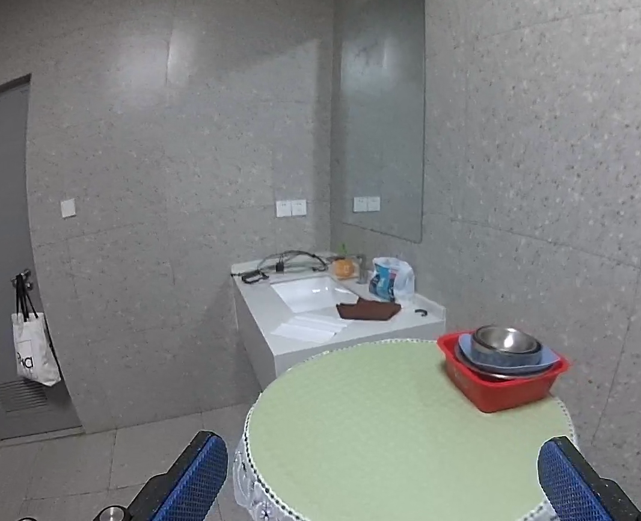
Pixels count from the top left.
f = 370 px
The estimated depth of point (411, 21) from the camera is 46.6 inches.
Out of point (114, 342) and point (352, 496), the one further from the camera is point (114, 342).
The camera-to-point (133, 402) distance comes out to 78.0 inches.
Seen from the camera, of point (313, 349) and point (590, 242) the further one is point (313, 349).
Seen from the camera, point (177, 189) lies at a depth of 73.8 inches.
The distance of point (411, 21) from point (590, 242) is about 41.8 inches.
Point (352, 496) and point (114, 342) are 76.4 inches apart.
